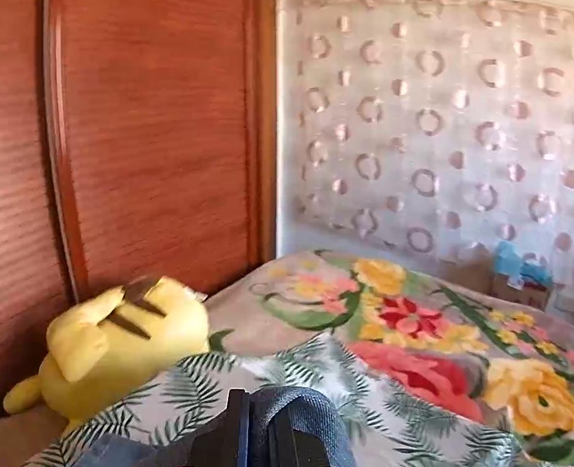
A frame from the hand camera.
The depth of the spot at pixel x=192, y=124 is 98.5 cm.
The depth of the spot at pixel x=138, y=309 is 69.9 cm.
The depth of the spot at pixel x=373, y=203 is 203.4 cm.
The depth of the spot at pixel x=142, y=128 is 84.8 cm.
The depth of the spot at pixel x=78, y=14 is 62.9 cm.
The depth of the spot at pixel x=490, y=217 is 172.5 cm.
